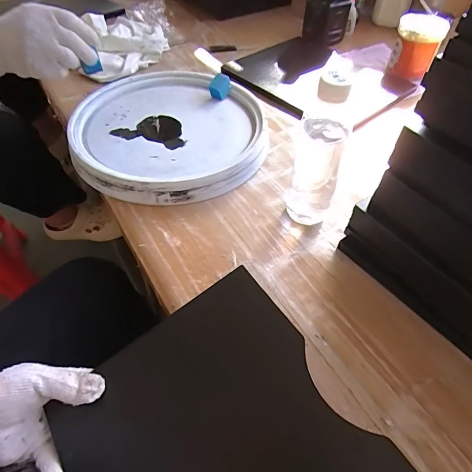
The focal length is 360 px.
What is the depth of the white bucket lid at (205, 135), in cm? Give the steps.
Endpoints: (67, 137), (268, 137)
Physical size ≈ 30.7 cm
Apparent size = 268 − 67 = 201 px
Distance = focal length × physical size / apparent size = 360 × 30.7 / 201 = 55.0 cm
